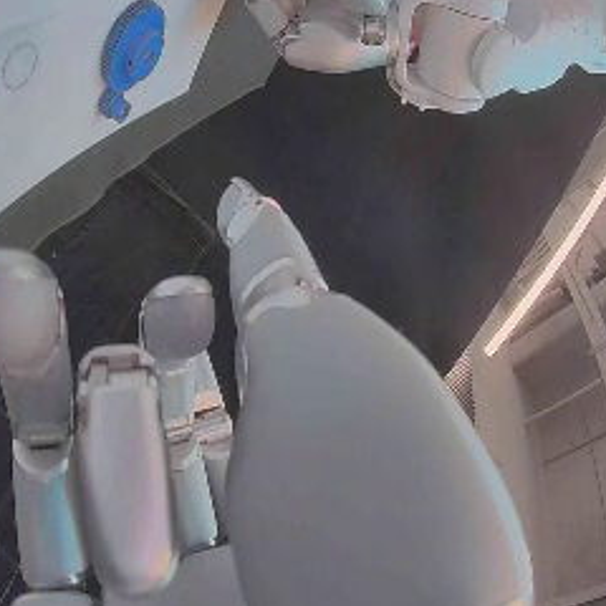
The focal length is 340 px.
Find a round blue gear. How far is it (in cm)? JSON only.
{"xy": [132, 49], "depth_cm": 19.5}
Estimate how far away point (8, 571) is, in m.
0.473
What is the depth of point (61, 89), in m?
0.174
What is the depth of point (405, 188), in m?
1.043
